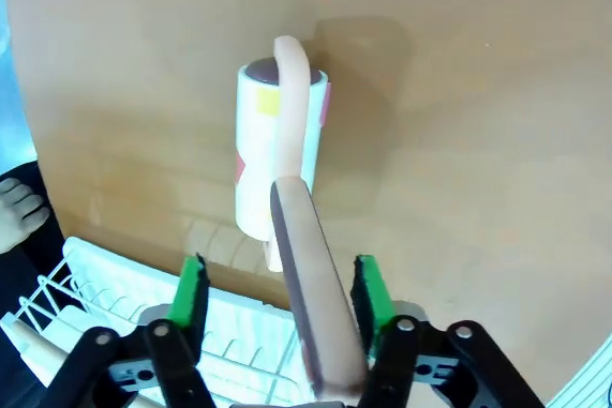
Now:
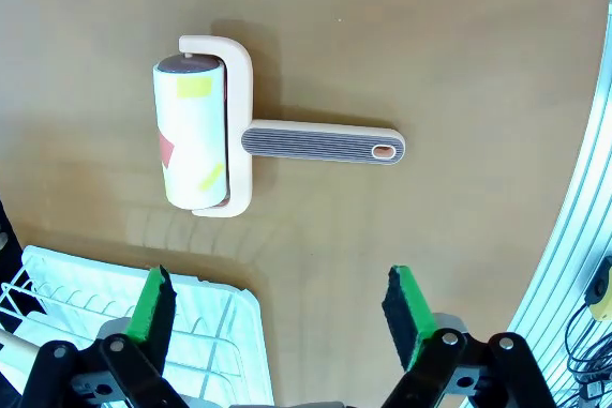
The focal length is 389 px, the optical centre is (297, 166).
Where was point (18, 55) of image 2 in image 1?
[76, 31]
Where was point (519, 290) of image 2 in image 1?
[593, 350]
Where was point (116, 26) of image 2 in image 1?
[200, 11]
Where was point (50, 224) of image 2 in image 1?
[99, 219]
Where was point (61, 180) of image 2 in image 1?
[116, 176]
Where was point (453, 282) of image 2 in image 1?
[535, 337]
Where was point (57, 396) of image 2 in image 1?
on the gripper
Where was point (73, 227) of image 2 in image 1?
[125, 227]
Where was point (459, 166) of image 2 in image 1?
[576, 225]
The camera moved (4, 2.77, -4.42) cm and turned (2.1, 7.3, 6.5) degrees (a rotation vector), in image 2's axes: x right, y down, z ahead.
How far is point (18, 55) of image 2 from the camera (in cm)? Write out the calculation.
Match in image 1: (76, 31)
Lens distortion: too large to triangulate
Depth: about 28.3 cm
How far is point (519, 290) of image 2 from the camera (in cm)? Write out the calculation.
Match in image 1: (593, 350)
Lens distortion: too large to triangulate
Depth: about 32.8 cm
